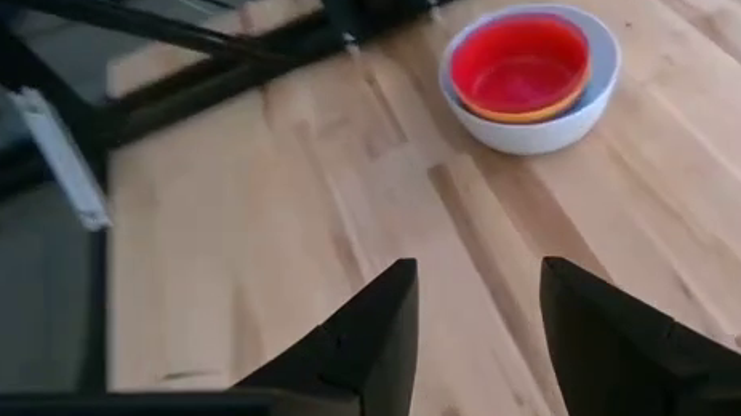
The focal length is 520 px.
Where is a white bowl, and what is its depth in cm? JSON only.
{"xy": [511, 138], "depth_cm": 44.8}
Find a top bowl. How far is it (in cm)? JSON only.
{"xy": [520, 60], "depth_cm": 49.1}
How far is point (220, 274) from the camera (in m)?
0.47
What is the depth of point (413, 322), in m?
0.09
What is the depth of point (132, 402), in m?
0.03
